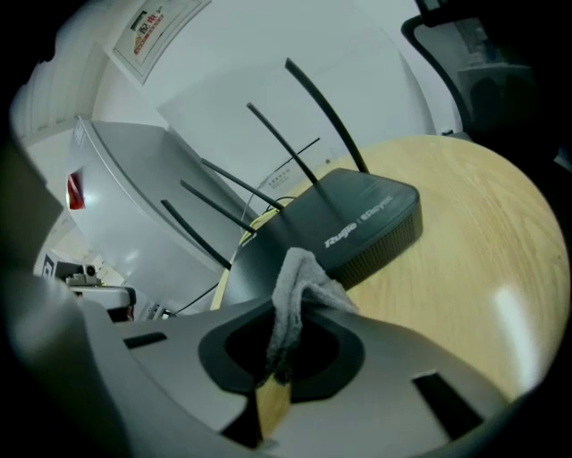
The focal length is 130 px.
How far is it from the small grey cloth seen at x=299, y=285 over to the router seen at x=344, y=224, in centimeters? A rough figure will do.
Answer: Just about 7 centimeters.
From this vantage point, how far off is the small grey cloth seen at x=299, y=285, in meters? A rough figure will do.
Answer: 0.09 meters.
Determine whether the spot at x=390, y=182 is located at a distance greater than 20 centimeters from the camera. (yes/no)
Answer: No.
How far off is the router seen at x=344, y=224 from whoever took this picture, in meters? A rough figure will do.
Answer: It's 0.11 meters away.
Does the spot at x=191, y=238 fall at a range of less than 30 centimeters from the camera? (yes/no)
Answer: No.
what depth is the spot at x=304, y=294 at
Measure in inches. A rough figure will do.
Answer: 4 inches.
